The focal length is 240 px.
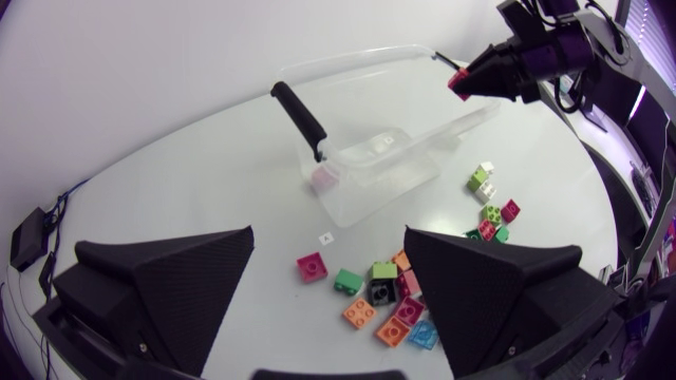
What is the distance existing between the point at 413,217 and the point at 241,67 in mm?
458

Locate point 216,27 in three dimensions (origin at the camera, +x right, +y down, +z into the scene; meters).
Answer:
(-0.219, -0.282, 0.369)

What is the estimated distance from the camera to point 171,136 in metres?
0.45

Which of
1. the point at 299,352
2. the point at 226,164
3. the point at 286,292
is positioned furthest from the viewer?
the point at 226,164

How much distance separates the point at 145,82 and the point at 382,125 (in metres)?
0.49

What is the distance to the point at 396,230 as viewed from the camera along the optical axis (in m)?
0.34

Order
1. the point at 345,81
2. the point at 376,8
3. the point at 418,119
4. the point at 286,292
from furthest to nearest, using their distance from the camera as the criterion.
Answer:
the point at 376,8
the point at 418,119
the point at 345,81
the point at 286,292

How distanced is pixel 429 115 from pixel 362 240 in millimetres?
263

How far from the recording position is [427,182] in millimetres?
400

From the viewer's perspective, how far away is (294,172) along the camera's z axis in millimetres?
404

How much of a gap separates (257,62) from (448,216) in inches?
19.51

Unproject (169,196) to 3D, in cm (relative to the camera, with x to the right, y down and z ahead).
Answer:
(-28.6, 4.4, 36.2)

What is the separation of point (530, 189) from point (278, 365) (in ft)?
1.90

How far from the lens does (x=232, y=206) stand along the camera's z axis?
35.9 centimetres

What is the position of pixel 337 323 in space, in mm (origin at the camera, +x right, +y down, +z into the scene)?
(12, 192, 261)

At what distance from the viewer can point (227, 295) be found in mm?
76

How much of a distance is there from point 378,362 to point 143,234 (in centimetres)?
41.3

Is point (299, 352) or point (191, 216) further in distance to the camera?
point (191, 216)

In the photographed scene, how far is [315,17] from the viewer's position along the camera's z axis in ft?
1.53

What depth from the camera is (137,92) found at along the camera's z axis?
35.3 centimetres

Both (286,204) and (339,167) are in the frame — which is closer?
(339,167)

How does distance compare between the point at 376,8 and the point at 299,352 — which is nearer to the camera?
the point at 299,352

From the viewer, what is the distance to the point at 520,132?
51.3cm
